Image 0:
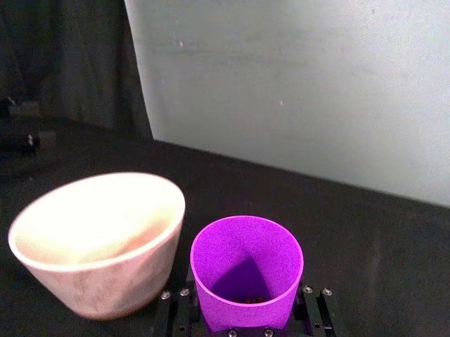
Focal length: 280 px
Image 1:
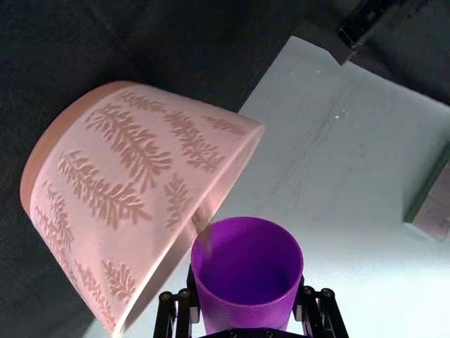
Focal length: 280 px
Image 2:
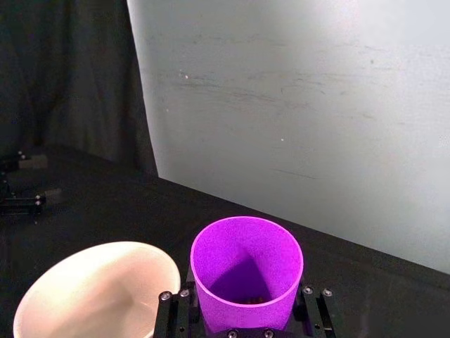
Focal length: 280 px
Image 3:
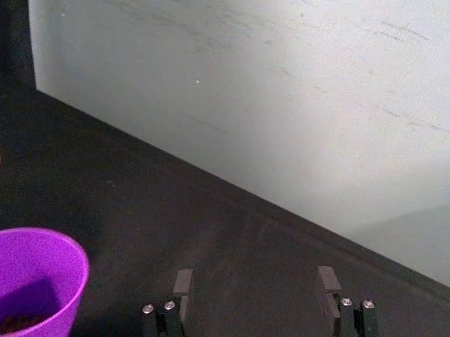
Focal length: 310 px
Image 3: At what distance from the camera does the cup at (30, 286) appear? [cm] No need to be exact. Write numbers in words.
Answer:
nineteen centimetres
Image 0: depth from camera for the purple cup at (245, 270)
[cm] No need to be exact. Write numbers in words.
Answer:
sixteen centimetres
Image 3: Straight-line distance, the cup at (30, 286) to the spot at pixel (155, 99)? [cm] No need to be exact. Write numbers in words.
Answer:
sixty-five centimetres
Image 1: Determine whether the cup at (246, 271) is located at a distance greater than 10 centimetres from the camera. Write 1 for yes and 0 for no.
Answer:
1
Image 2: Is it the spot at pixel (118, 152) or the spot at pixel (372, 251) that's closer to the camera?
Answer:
the spot at pixel (372, 251)
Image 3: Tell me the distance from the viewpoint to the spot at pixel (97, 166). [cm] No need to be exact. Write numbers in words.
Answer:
thirty-eight centimetres
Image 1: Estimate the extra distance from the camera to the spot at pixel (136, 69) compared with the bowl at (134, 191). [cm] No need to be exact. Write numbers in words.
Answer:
five centimetres
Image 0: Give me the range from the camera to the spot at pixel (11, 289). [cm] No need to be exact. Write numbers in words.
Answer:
twenty-six centimetres
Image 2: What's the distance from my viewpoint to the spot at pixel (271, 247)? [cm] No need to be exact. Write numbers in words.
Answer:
fifteen centimetres
